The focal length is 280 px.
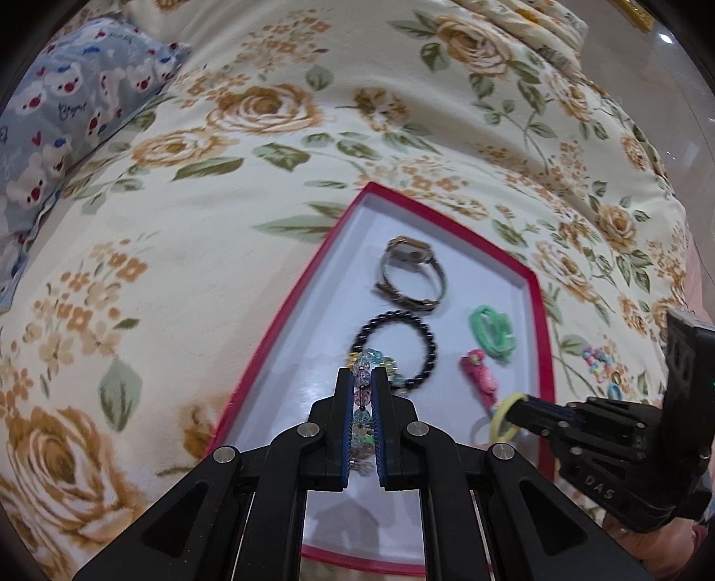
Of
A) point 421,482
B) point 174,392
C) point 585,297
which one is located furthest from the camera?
point 585,297

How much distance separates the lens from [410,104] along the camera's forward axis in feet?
1.24

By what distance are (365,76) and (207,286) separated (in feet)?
1.36

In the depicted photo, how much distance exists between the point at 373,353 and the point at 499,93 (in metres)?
0.54

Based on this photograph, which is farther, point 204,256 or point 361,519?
point 204,256

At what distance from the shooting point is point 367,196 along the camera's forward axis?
10.32 inches

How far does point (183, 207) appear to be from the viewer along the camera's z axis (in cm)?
22.5

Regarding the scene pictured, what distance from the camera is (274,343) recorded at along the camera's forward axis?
0.15m

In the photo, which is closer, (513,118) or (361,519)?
(361,519)

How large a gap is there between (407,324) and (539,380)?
13.3 centimetres

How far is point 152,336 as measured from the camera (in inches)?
6.13

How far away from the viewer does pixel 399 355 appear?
0.19 metres

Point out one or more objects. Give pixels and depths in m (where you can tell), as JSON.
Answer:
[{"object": "dark bead bracelet", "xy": [393, 353]}, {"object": "wristwatch", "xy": [411, 277], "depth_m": 0.233}, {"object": "floral blanket", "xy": [250, 107], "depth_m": 0.331}, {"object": "yellow hair tie", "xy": [505, 416]}, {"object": "pink hair clip", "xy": [478, 371], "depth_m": 0.188}, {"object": "red-rimmed tray", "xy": [286, 309], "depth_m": 0.155}]

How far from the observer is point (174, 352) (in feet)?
0.51

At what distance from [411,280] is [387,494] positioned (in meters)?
0.17

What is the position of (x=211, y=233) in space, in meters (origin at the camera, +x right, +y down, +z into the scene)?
(-0.135, -0.065, 0.215)

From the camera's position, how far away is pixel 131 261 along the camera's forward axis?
178mm

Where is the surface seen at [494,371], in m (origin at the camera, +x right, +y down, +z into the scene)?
(0.110, 0.054, 0.205)
